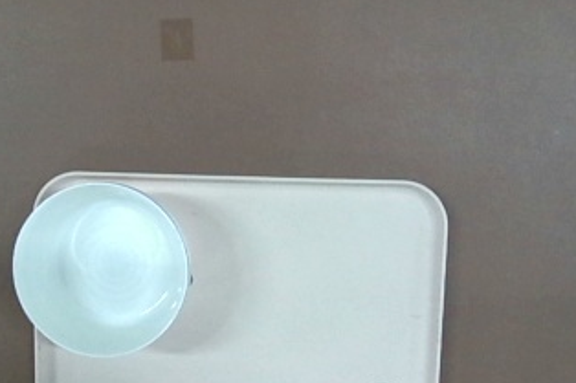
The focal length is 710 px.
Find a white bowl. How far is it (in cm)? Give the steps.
Pixel: (101, 261)
Endpoints: (38, 207), (163, 333)
Size in pixels = √((163 - 38)² + (333 - 207)²) = 177 px
Actual size ≈ 12.0 cm
Distance from the camera = focal length · actual size / size in pixels = 710 · 12.0 / 177 = 48.1 cm
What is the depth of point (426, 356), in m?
0.54
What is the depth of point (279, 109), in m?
0.52
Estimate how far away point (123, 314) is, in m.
0.52
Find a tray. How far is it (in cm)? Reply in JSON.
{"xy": [298, 356], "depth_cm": 54.2}
